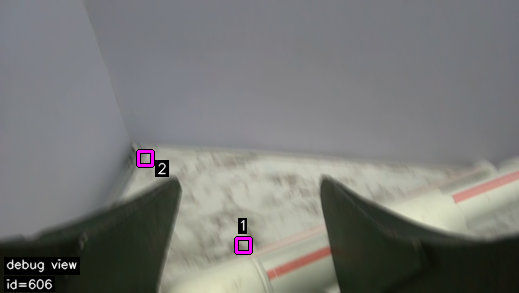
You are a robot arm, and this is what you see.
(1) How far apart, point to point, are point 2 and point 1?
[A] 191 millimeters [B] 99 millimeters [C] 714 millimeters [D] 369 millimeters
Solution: [D]
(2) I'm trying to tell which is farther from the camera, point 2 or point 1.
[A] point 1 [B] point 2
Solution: [B]
